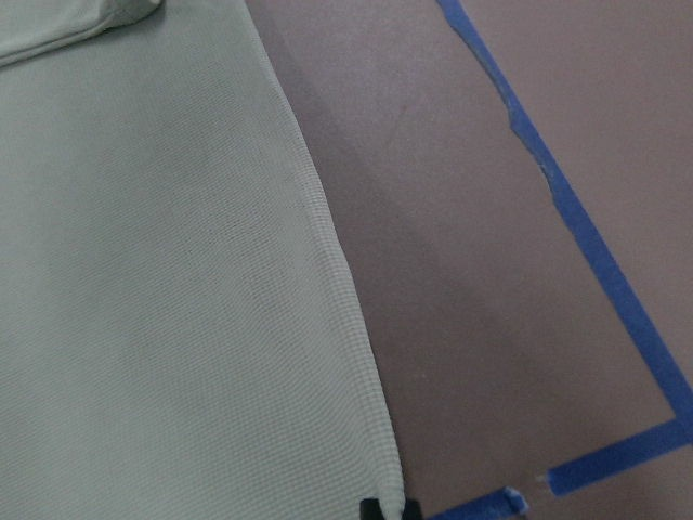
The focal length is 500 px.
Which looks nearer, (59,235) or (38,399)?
(38,399)

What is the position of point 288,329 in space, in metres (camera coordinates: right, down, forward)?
(-0.026, 0.032, 0.223)

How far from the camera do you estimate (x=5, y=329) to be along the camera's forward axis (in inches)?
10.05

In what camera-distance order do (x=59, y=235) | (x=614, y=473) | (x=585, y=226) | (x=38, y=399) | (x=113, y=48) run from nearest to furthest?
1. (x=614, y=473)
2. (x=585, y=226)
3. (x=38, y=399)
4. (x=59, y=235)
5. (x=113, y=48)

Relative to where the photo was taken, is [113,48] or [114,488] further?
[113,48]

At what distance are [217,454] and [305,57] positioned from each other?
19.8cm

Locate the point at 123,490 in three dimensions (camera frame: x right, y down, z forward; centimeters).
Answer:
(-9.9, 10.2, 22.1)

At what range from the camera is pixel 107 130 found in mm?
275

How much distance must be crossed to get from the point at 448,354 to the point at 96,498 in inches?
6.64

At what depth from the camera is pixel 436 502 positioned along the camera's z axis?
0.197 m

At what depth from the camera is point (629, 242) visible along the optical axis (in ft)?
0.680

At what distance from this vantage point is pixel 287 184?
0.242 metres

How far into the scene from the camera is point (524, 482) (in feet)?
0.632

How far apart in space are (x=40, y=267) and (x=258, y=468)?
15.8cm

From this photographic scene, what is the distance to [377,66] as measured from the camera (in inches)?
9.96

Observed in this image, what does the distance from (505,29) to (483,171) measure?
0.075 m

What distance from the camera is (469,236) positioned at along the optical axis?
22.1 centimetres

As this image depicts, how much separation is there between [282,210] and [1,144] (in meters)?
0.181

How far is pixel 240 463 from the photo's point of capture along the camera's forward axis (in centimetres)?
21.0

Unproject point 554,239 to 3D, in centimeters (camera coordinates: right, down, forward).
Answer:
(8.8, -0.8, 21.4)

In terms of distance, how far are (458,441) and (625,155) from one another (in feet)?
0.463

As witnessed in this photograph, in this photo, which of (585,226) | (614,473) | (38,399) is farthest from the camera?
(38,399)
